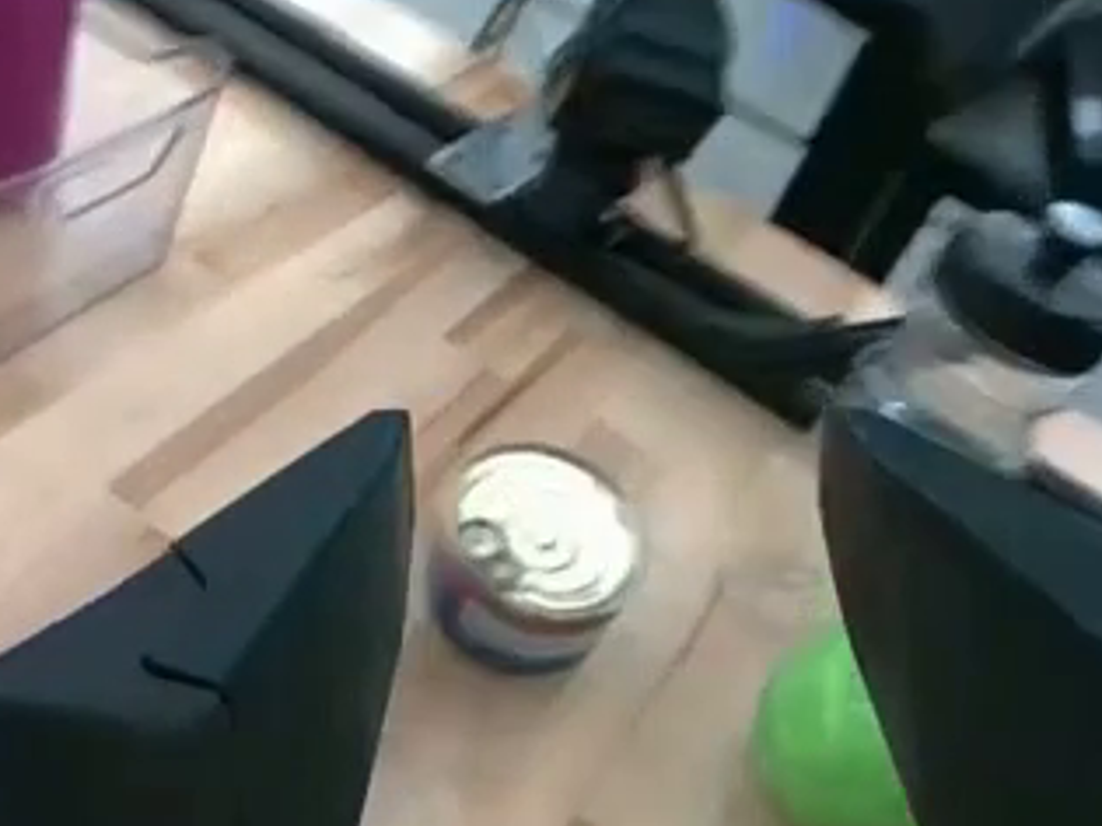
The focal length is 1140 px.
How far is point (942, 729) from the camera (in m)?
0.08
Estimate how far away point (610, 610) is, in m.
0.43
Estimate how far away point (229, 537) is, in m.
0.08
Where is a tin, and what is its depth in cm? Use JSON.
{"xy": [533, 540], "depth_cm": 44.4}
